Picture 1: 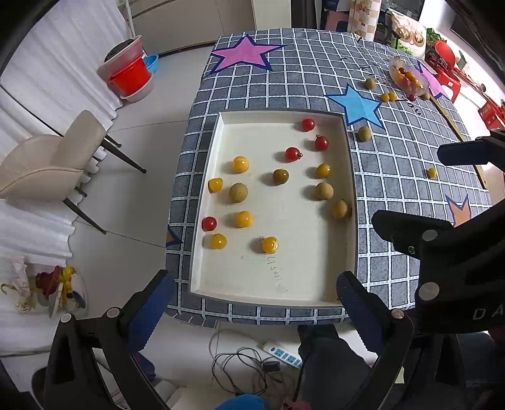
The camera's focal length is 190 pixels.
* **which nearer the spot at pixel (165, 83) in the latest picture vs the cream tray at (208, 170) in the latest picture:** The cream tray at (208, 170) in the latest picture.
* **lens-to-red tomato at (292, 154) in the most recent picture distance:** 10.7 inches.
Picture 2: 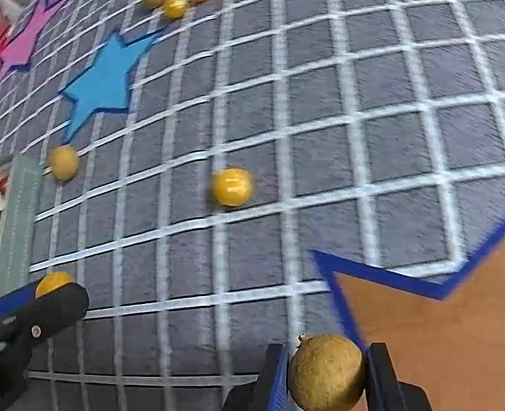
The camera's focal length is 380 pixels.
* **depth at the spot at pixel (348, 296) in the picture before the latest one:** 3.5 inches.
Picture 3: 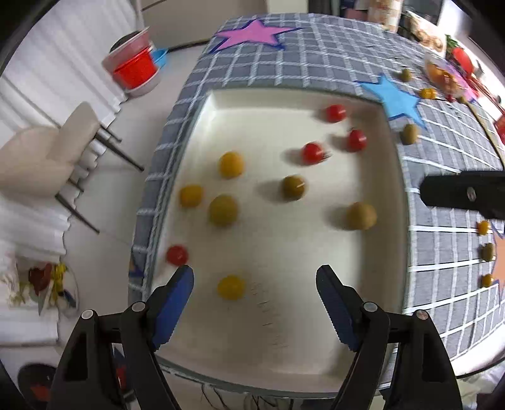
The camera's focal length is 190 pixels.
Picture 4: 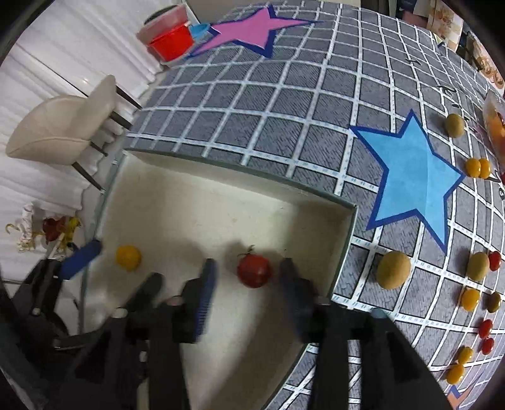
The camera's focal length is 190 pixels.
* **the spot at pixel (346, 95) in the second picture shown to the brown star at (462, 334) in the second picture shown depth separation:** 2.4 inches.
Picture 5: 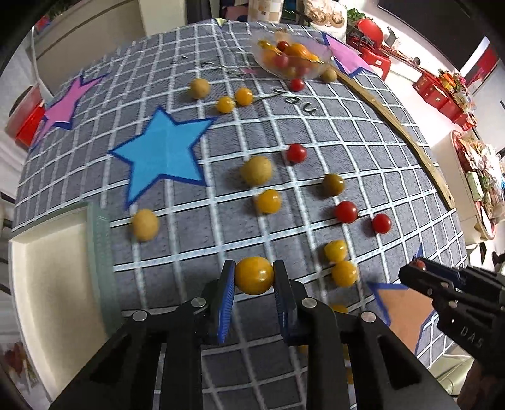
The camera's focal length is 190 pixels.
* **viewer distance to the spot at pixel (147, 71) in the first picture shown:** 41.7 inches.
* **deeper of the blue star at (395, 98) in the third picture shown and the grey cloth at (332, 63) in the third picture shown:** The grey cloth.
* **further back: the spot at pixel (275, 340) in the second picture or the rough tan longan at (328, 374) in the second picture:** The spot at pixel (275, 340) in the second picture.
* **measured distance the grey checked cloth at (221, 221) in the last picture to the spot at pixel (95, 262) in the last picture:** 4.6 inches.
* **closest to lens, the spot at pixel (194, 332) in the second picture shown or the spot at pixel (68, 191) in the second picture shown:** The spot at pixel (194, 332) in the second picture shown.
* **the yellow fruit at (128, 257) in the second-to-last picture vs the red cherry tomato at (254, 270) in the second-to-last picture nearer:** The red cherry tomato.
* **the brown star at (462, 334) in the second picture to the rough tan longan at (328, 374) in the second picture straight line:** 3.1 inches.
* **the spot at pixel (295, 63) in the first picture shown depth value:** 13.9 inches.
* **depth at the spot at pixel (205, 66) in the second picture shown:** 9.8 inches.
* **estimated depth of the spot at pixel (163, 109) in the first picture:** 43.0 inches.
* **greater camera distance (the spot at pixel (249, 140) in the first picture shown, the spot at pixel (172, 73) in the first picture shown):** The spot at pixel (172, 73) in the first picture shown.
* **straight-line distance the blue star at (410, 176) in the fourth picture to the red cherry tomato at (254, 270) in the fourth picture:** 5.7 inches.
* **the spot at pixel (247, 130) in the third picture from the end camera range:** 8.0 inches.
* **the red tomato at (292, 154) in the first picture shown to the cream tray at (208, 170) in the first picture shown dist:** 4.9 inches.
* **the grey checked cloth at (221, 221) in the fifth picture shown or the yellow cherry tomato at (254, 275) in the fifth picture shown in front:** The yellow cherry tomato.
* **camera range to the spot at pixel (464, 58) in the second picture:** 6.9 inches.
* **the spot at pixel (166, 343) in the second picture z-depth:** 7.7 inches.
